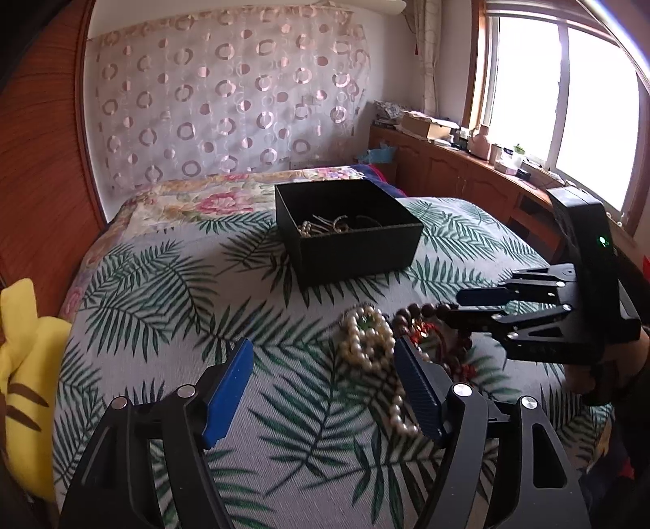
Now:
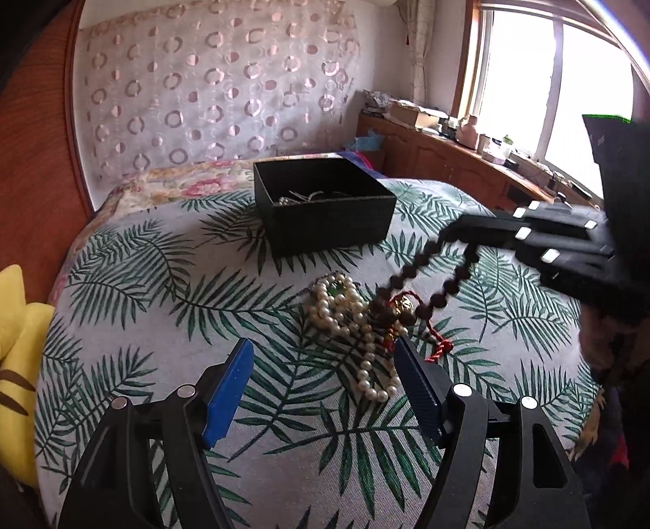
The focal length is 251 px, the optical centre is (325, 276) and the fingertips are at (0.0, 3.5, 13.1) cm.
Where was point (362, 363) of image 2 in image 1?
[394, 398]
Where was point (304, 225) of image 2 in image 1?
[331, 253]
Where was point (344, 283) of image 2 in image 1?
[373, 315]
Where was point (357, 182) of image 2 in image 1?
[379, 203]
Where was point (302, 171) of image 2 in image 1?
[324, 193]
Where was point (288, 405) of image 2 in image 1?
[322, 441]
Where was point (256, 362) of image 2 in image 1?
[288, 399]
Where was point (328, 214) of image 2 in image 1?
[356, 243]
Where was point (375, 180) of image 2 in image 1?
[396, 202]
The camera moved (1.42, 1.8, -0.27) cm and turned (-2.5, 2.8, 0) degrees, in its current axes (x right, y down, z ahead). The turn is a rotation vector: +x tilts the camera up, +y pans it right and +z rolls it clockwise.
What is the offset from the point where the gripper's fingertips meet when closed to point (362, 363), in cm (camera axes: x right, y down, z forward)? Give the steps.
In image 1: (394, 398)
Lens distortion: too large to triangulate
Estimated depth ≈ 15.9 cm
Right of the camera ≈ 2.5 cm
Down from the camera ≈ 5.7 cm
Offset = (right, down, depth) - fingertips = (2.5, 5.7, 15.9) - (0.0, 3.5, 13.1) = (2.5, 2.2, 2.8) cm
If I closed now, would that point be between the fingertips? no
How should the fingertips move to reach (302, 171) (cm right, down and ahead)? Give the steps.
In image 1: (324, 193)
Lens distortion: too large to triangulate
Estimated depth ≈ 30.1 cm
Right of the camera ≈ -2.9 cm
Down from the camera ≈ -13.6 cm
Offset = (right, down, depth) - fingertips = (-2.9, -13.6, 30.1) - (0.0, 3.5, 13.1) = (-2.9, -17.1, 17.0) cm
If I closed now, would that point be between the fingertips? no
